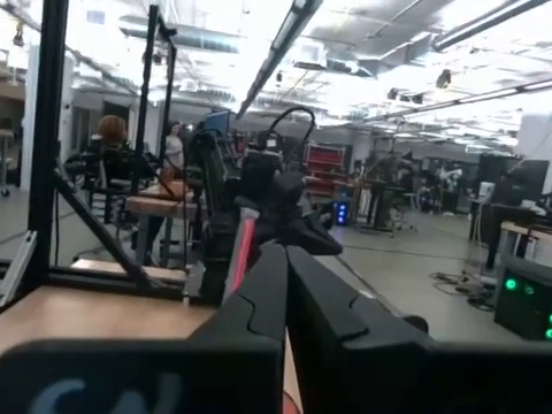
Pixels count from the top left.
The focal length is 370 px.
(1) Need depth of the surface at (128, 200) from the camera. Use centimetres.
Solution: Close to 195.8cm.
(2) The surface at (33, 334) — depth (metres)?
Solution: I'd estimate 0.556m.
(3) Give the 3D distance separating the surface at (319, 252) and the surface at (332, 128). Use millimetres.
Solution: Roughly 5149mm in a straight line.
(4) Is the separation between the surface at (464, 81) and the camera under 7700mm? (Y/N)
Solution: Y.
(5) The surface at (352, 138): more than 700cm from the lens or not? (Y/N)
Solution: N.
